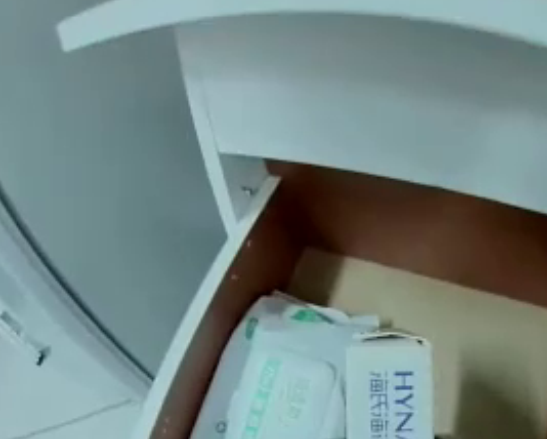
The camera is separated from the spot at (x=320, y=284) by 31.1 centimetres.
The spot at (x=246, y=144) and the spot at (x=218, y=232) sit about 69.8 centimetres from each other.
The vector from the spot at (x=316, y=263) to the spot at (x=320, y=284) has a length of 2.6 centimetres.
